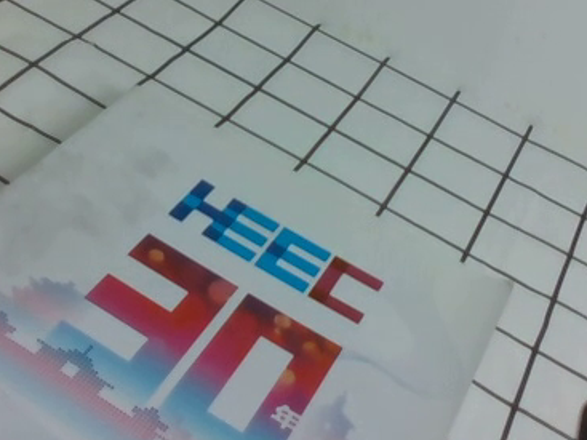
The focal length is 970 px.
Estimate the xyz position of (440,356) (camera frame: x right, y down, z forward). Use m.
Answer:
(0.064, 0.059, 0.427)

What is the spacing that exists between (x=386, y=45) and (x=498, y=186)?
0.122m

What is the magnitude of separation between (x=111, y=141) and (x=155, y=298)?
9.9 centimetres

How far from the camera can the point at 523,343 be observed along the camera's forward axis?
0.466 meters

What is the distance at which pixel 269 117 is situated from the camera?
21.03 inches

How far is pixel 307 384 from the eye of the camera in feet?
1.289

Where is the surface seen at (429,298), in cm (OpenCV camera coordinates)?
(6.3, 3.6, 45.1)

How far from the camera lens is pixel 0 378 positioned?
1.160ft

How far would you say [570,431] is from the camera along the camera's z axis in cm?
43.5

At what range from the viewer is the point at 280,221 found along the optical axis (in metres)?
0.458

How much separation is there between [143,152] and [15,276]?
0.102 m

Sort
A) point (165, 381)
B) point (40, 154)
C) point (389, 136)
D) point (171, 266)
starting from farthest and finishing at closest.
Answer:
point (389, 136), point (40, 154), point (171, 266), point (165, 381)

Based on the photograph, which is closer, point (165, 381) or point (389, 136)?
point (165, 381)

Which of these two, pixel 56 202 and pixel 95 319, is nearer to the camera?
pixel 95 319

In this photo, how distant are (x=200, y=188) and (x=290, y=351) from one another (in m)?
0.099

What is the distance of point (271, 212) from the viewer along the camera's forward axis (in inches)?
18.15

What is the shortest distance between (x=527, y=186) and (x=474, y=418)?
180 millimetres

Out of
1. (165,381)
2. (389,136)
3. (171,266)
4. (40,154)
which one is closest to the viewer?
(165,381)

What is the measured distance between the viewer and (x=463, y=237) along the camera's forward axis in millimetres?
510

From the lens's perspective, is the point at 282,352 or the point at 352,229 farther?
the point at 352,229

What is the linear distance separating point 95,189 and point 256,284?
0.282ft

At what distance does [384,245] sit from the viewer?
0.469m

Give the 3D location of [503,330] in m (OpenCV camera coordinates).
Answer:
(0.100, 0.053, 0.469)
